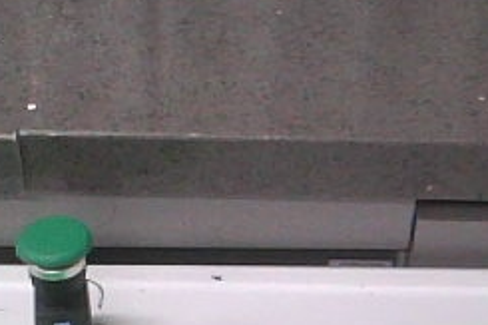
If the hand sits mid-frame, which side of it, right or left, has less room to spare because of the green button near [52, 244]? Left.
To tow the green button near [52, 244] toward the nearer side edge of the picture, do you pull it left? Yes.
